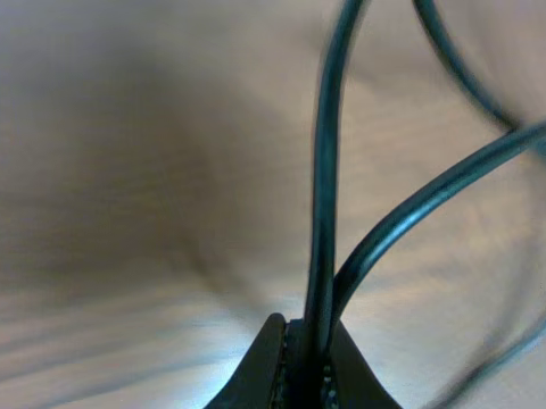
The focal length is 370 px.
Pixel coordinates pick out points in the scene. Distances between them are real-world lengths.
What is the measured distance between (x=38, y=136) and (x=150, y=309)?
82 millimetres

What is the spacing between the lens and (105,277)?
0.151 meters

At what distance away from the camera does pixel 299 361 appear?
0.079 metres

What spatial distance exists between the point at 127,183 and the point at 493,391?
198 mm

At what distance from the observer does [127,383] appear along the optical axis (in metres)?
0.147

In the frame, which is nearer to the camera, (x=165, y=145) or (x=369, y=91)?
(x=165, y=145)

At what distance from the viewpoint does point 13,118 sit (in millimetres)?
154

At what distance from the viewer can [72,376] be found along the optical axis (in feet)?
0.473

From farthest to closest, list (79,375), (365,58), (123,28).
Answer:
(365,58), (123,28), (79,375)

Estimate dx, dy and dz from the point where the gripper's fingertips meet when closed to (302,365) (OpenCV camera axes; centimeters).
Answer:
(-0.1, 0.1, -1.6)

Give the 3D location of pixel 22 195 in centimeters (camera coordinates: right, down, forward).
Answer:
(-9.7, -0.3, 15.1)

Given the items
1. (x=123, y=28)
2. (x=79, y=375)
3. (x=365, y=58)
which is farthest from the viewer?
(x=365, y=58)

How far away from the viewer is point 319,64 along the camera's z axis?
0.598 ft

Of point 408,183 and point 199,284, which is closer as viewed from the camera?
point 199,284

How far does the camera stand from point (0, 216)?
14.8 cm

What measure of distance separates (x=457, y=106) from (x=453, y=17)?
54mm

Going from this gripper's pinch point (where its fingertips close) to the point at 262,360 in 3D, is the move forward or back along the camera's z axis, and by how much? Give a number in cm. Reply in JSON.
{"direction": "back", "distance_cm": 2.6}

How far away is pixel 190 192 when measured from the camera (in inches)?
6.38

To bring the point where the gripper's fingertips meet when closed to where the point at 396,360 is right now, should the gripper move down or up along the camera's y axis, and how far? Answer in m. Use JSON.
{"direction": "down", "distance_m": 0.039}

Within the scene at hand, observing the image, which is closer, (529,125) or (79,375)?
(79,375)

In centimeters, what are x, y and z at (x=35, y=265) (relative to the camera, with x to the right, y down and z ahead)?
(-9.0, 2.3, 14.8)

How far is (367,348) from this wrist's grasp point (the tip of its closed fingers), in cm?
8.5

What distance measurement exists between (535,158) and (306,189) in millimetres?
138

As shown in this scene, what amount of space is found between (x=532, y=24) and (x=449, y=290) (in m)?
0.174

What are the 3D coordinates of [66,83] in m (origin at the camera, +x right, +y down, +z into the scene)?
(-0.085, -0.050, 0.160)

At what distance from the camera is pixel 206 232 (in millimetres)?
161

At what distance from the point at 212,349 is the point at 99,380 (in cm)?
4.3
